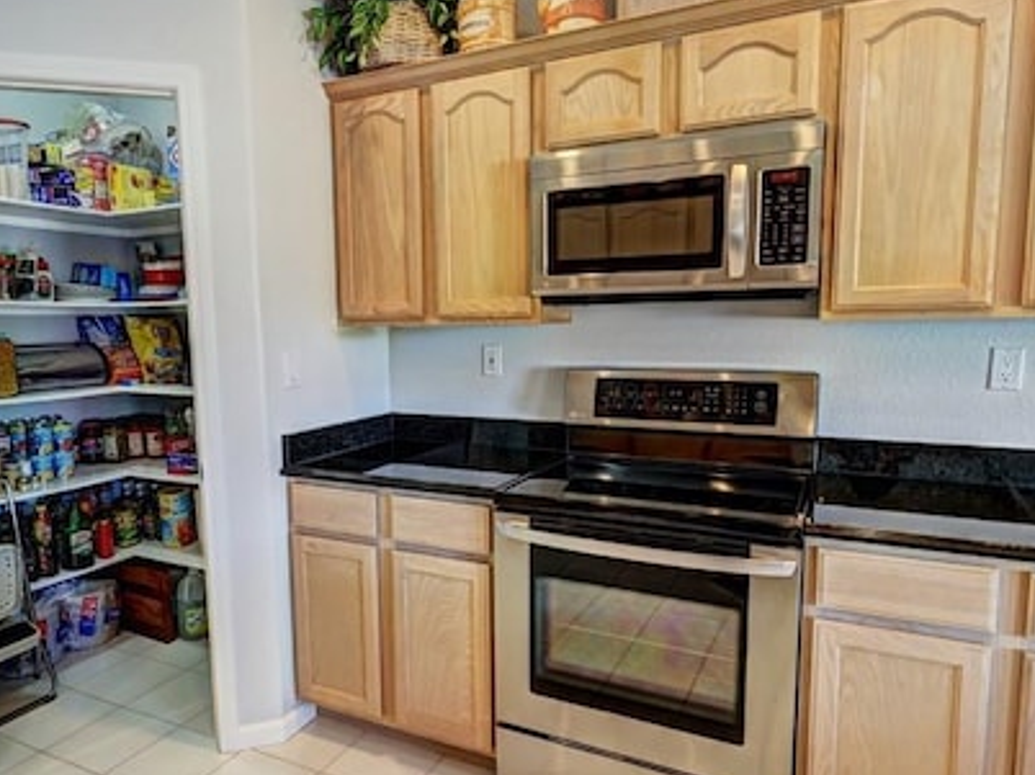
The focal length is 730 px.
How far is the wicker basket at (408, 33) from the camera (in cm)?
231.8
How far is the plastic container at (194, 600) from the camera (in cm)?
323.9
